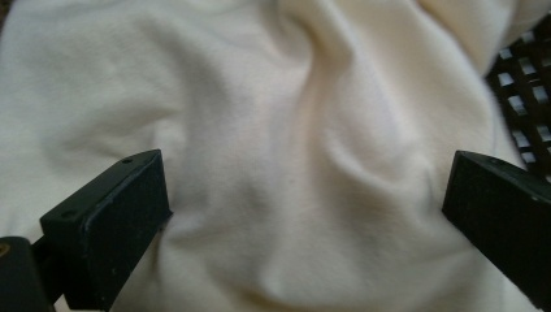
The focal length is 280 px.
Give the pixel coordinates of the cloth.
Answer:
[293,122]

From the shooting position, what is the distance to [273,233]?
0.095m

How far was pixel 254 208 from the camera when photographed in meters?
0.095
